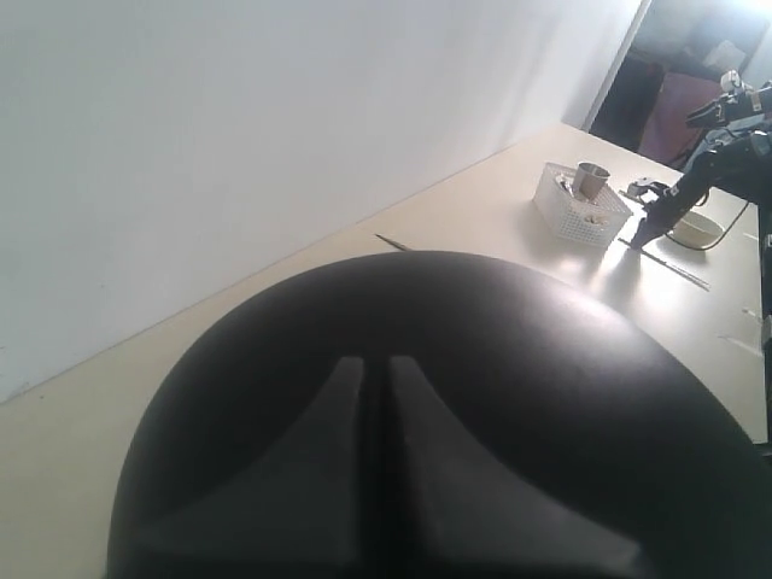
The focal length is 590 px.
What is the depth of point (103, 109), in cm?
47.8
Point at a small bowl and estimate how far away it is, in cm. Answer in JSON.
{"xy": [695, 232], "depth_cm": 125.4}
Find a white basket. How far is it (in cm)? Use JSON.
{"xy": [594, 222], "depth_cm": 113.2}
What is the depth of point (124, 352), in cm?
65.3
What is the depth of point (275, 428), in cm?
14.6
